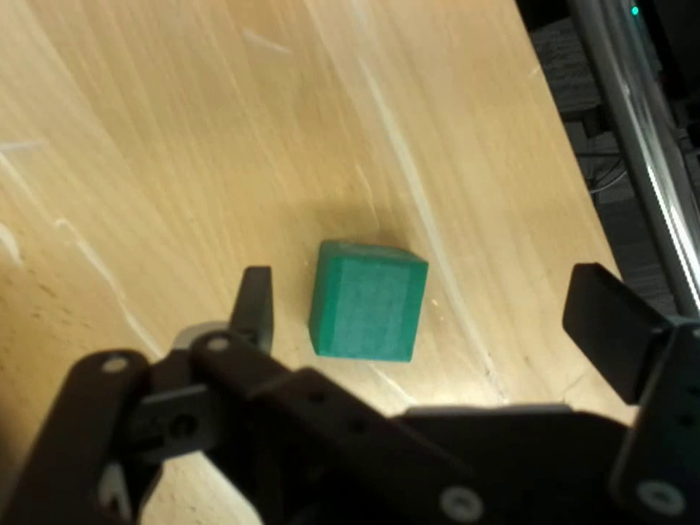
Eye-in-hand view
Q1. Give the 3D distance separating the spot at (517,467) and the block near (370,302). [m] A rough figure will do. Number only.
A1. 0.12

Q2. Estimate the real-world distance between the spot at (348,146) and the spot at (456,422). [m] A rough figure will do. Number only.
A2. 0.14

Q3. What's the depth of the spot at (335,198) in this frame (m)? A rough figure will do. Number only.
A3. 0.22

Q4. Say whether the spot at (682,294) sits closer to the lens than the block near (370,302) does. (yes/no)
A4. No.

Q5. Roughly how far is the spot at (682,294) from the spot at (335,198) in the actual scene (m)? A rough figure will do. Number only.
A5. 0.20

